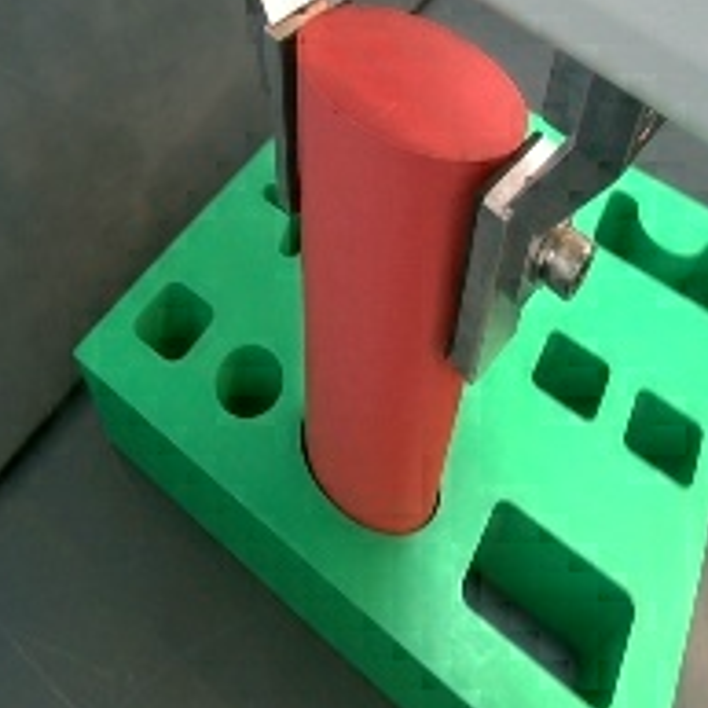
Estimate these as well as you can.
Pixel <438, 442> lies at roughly 16.9 cm from the camera.
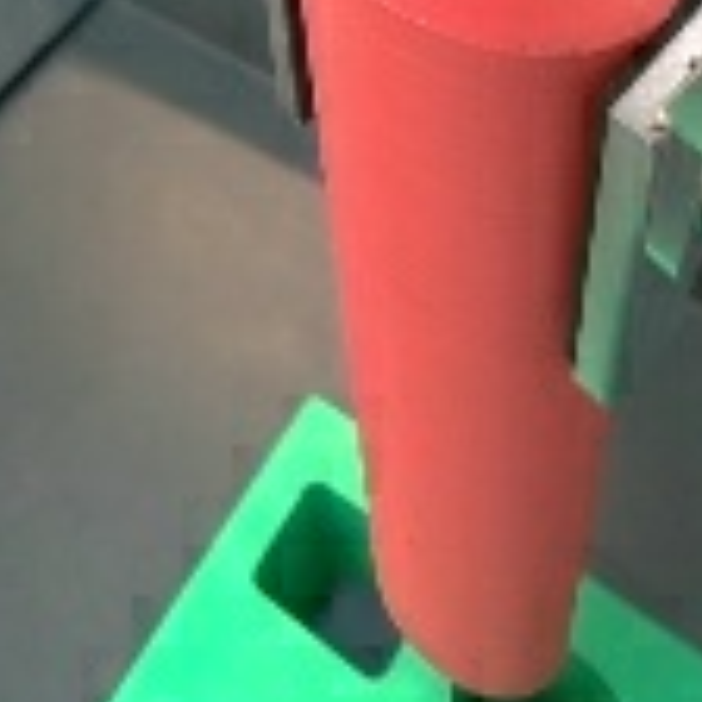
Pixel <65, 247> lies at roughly 47.6 cm from the camera.
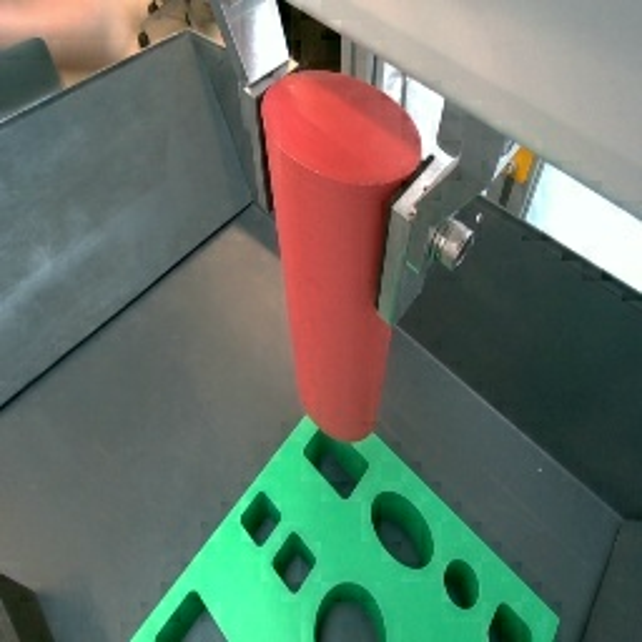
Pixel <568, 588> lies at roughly 34.2 cm from the camera.
